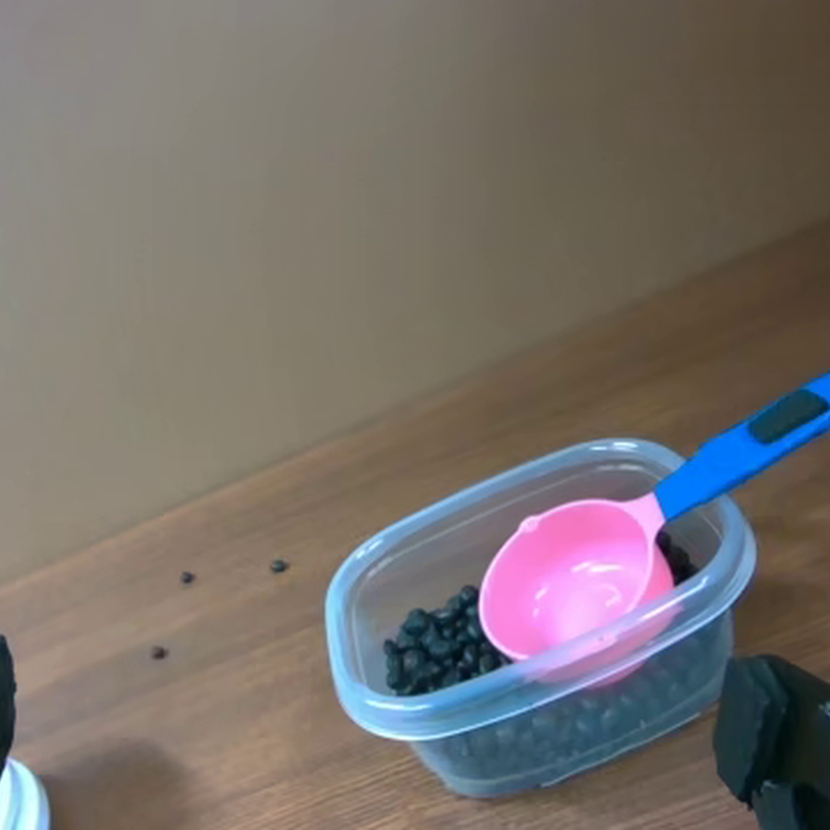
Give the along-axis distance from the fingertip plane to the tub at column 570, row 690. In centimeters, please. 11.1 cm
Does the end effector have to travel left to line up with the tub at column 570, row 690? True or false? false
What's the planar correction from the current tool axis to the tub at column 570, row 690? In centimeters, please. 6.2 cm right and 11.1 cm down
